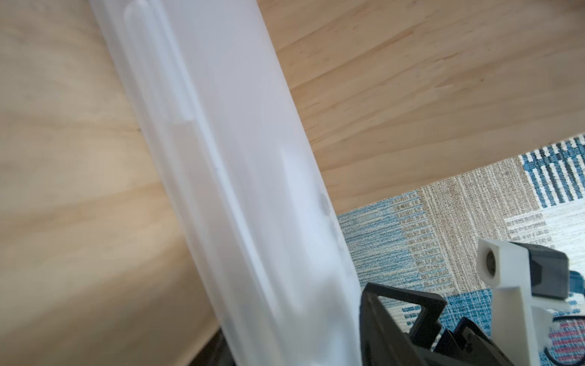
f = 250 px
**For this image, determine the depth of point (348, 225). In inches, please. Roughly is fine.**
About 24 inches.

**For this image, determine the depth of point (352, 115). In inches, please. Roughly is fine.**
About 5 inches.

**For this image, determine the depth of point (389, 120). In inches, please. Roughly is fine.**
About 5 inches.

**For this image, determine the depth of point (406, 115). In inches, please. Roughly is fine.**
About 5 inches.

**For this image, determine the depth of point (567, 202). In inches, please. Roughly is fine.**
About 18 inches.

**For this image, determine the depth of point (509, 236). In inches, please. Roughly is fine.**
About 19 inches.

